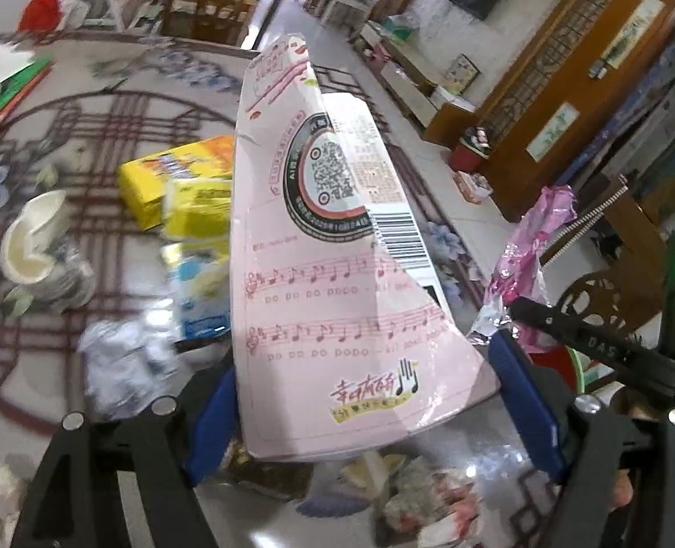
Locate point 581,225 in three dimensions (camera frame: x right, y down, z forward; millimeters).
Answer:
(575, -104, 682)

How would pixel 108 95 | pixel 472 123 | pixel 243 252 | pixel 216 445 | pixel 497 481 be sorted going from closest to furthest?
1. pixel 216 445
2. pixel 243 252
3. pixel 497 481
4. pixel 108 95
5. pixel 472 123

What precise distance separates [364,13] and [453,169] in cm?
280.6

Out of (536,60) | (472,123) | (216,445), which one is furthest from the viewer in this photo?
(472,123)

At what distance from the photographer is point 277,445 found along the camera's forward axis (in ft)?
0.289

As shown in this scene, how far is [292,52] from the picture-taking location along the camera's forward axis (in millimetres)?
112

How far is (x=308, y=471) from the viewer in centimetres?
21.8

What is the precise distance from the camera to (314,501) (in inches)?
8.49

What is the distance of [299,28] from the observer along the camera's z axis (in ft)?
10.394

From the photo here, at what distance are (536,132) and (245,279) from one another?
103.48 inches

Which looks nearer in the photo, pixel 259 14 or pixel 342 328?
pixel 342 328

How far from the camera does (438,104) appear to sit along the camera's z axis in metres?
2.422

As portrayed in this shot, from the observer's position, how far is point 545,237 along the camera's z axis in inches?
9.62

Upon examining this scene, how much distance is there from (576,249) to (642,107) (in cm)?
147.1

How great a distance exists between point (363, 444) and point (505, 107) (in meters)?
2.819

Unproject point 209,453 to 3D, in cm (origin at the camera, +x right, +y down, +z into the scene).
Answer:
(-3.2, 4.4, 7.5)

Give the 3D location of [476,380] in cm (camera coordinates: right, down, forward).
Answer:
(4.1, 3.3, 9.8)

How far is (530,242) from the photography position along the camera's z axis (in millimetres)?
249

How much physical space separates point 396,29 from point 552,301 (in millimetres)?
3088

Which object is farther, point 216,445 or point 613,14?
point 613,14

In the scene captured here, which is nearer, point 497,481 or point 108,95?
point 497,481

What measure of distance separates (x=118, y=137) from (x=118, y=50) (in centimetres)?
26.8

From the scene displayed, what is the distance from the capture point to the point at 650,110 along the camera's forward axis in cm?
173.9
